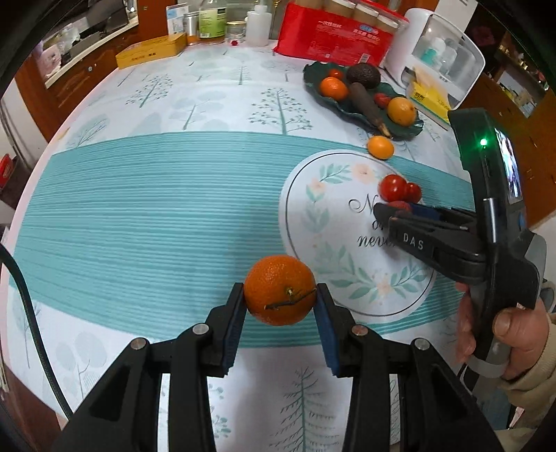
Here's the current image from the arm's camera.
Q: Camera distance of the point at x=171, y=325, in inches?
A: It's about 5.7 in away.
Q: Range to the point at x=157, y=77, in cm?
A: About 28.7 cm.
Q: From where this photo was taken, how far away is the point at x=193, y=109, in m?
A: Roughly 0.245 m.
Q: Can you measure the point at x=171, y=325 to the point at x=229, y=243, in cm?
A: ~8.6 cm
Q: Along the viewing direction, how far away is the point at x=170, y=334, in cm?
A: That's 14.1 cm.
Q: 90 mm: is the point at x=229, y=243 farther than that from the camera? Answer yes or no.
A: yes
